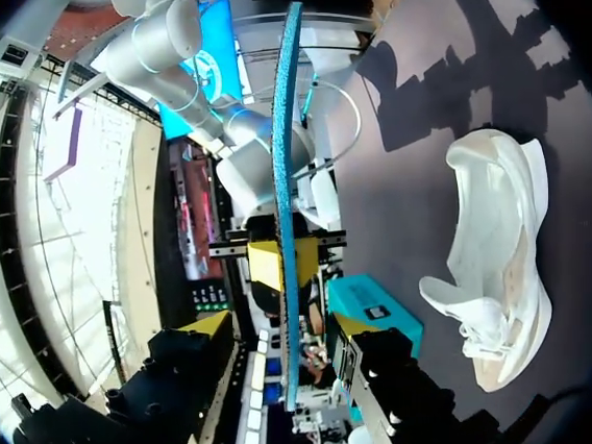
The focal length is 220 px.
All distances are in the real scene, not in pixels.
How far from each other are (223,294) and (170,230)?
8.775 ft

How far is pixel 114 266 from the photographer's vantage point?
4.094 metres

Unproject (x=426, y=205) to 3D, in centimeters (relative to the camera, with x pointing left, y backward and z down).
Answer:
(-24.4, -35.8, -3.2)

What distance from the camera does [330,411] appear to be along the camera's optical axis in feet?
10.266

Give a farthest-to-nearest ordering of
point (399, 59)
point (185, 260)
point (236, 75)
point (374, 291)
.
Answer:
point (185, 260)
point (236, 75)
point (374, 291)
point (399, 59)

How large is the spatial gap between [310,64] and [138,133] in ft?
15.914

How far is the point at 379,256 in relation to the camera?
0.597m

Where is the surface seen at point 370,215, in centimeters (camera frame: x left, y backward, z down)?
(-22.6, -64.3, -2.2)

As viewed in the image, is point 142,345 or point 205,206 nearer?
point 142,345

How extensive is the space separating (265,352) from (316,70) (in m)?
7.541

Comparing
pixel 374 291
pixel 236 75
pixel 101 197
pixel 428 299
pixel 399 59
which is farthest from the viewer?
pixel 101 197

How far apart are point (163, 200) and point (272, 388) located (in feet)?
20.696

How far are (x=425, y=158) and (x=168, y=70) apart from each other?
500 mm

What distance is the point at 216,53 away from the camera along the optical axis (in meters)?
1.127

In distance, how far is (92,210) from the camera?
11.134 ft

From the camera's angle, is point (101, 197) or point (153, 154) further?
point (153, 154)

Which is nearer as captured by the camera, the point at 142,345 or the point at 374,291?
the point at 374,291

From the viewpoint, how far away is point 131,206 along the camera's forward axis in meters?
4.497

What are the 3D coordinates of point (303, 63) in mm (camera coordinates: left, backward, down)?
(-148, -2465, -2189)

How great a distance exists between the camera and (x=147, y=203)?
15.623 ft

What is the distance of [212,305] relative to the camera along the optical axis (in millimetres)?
6533

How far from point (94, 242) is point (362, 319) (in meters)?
5.698

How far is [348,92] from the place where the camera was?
61.7 centimetres
